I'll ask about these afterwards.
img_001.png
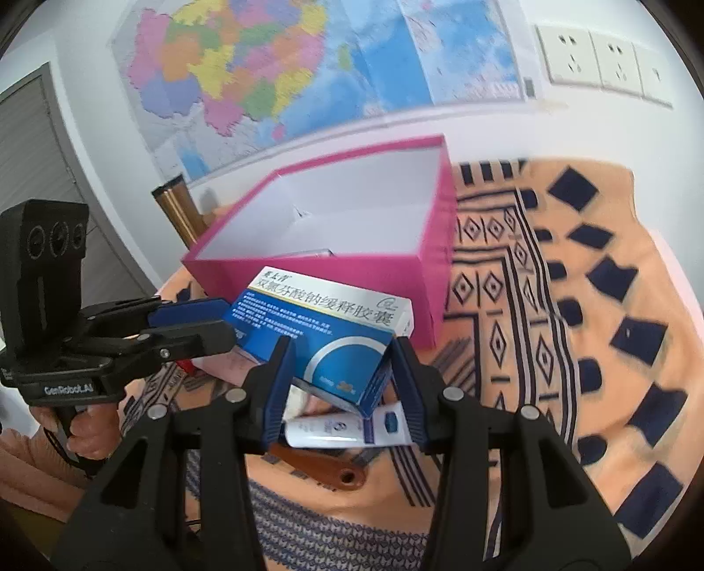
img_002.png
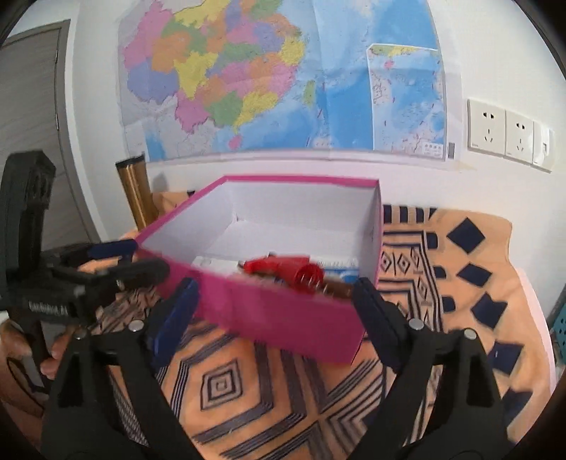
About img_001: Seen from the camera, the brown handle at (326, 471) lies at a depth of 0.159 metres.
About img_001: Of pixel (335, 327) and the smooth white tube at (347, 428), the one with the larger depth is the smooth white tube at (347, 428).
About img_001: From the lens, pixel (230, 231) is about 0.372 metres away.
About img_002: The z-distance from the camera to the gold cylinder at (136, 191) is 0.476 metres.
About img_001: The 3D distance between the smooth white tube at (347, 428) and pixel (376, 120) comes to 0.401 metres.
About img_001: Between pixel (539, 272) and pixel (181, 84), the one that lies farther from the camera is pixel (181, 84).
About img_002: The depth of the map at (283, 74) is 0.332 metres.
